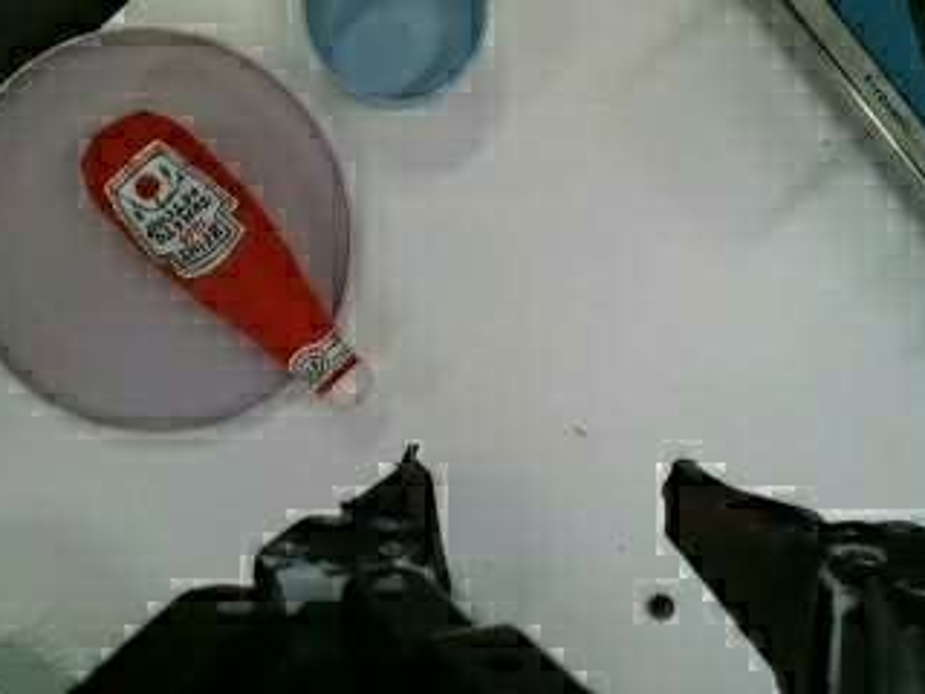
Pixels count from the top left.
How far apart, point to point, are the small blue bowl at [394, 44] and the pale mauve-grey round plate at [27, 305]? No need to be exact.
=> Around 27 centimeters.
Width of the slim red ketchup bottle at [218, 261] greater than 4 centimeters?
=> yes
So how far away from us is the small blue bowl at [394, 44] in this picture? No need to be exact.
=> Close to 55 centimeters.
